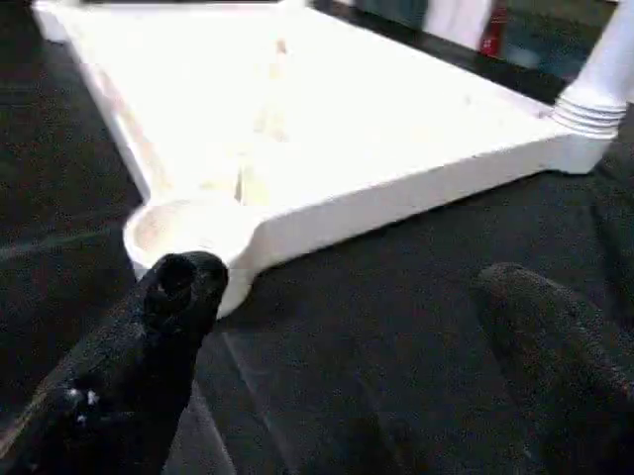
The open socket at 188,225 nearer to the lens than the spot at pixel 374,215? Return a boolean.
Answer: true
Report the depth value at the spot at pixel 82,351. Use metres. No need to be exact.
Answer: Maybe 0.06m.
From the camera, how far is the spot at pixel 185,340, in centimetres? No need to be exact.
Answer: The depth is 8cm.
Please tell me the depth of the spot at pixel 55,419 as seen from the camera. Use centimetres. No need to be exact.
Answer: Somewhere near 5cm.
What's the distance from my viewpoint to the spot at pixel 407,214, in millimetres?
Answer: Approximately 263mm.
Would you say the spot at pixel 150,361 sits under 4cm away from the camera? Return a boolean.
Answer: false
